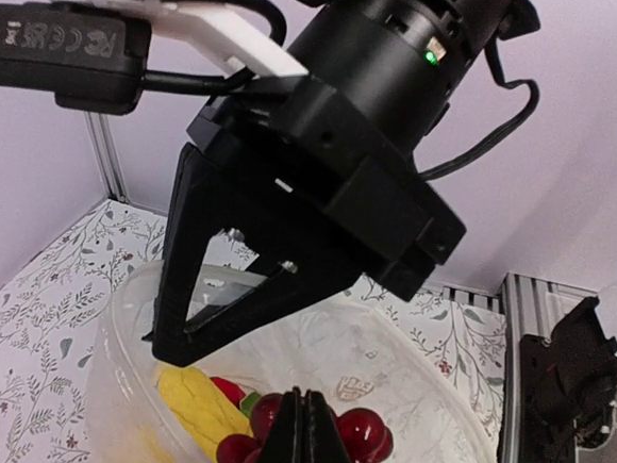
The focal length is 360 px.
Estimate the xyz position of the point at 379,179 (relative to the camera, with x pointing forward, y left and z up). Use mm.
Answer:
(77, -15, 11)

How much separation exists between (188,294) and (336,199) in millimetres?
63

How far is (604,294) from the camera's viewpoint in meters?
0.238

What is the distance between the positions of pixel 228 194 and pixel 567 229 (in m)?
0.504

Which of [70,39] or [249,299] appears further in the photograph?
[249,299]

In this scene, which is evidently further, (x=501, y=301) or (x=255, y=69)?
(x=501, y=301)

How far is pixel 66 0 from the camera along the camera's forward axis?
61 mm

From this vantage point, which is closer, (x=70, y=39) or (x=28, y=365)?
(x=70, y=39)

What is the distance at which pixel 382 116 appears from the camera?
3.75 inches

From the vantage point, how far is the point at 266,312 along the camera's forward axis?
0.124 m

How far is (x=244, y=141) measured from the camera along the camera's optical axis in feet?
0.302

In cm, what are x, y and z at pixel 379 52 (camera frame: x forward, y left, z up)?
(9.2, -2.0, 5.0)

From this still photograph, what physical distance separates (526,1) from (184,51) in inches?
18.27

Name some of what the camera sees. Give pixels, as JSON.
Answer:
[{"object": "grapes", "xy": [363, 430]}]

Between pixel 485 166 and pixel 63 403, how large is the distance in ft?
1.886

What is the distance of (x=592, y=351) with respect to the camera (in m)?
0.231

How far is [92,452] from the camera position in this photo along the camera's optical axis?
0.275 m

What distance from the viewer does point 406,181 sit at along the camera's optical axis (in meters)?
0.080
